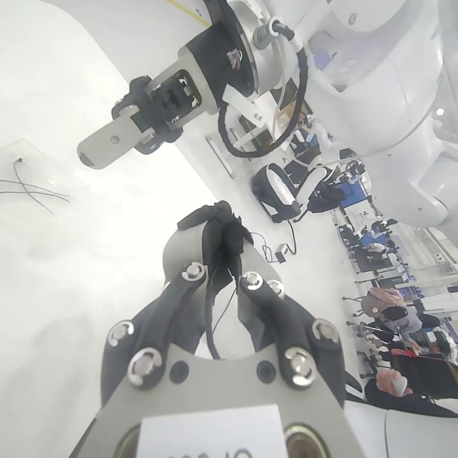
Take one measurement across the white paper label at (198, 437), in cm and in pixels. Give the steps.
True span ≈ 3.4 cm
Endpoints: (139, 437), (283, 437)
Span in the image = 283 − 139 = 144 px
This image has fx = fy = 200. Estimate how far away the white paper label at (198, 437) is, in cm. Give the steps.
Depth = focal length × true span / span in the image = 200 × 3.4 / 144 = 4.7 cm
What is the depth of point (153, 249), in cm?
40.0
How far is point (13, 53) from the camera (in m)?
0.331
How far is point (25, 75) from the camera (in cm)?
33.3
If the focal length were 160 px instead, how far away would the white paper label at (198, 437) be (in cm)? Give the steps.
Depth = focal length × true span / span in the image = 160 × 3.4 / 144 = 3.8 cm
